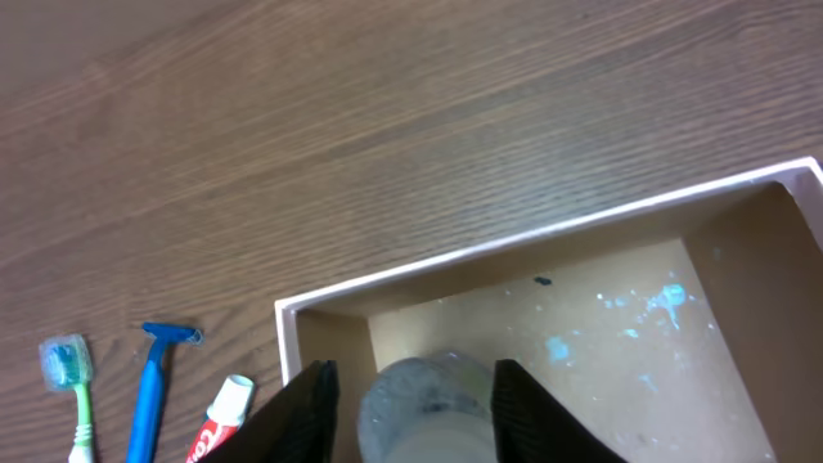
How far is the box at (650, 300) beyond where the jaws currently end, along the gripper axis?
111 mm.
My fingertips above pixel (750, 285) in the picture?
No.
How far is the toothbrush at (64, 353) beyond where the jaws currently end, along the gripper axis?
142 mm.
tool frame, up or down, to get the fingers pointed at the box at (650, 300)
Down.
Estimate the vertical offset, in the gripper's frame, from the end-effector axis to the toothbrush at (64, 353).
Down by 117 mm.
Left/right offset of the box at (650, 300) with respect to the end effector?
Right by 126 mm.
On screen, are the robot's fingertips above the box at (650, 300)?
No.
